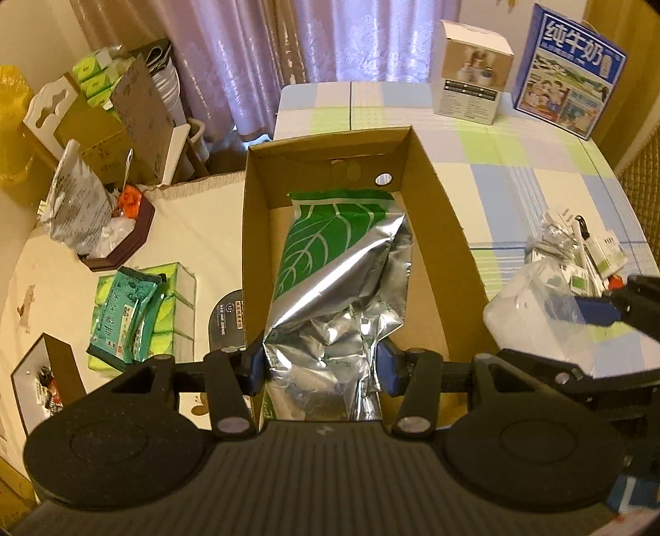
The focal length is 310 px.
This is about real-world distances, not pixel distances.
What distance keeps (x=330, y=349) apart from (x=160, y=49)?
1.406m

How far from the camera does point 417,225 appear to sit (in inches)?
16.02

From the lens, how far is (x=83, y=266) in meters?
0.770

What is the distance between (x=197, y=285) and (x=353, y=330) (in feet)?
2.220

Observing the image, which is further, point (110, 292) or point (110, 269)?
point (110, 269)

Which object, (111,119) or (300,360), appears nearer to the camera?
(300,360)

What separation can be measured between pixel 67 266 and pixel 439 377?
45.52 inches

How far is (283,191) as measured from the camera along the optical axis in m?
0.431

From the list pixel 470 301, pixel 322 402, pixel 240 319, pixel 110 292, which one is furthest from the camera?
pixel 110 292

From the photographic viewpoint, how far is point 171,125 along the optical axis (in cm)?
113.7

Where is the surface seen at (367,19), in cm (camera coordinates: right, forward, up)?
(19.7, 109.0, 112.6)

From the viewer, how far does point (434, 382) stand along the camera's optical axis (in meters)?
0.078

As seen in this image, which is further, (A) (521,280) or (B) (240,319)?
(B) (240,319)

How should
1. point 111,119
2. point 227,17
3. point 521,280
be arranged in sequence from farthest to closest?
point 227,17, point 111,119, point 521,280

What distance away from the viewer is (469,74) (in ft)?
1.486

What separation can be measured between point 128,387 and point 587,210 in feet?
2.263

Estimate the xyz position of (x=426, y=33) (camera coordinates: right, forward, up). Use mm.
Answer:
(487, 1119, 1103)

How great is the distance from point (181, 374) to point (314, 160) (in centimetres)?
34.0

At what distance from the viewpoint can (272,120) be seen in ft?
5.152

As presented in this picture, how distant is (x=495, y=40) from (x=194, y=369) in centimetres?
66.7

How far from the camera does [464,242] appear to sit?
0.274 m

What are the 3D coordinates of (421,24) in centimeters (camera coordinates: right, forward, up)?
(45.3, 107.3, 112.4)

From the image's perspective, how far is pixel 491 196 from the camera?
0.455 meters
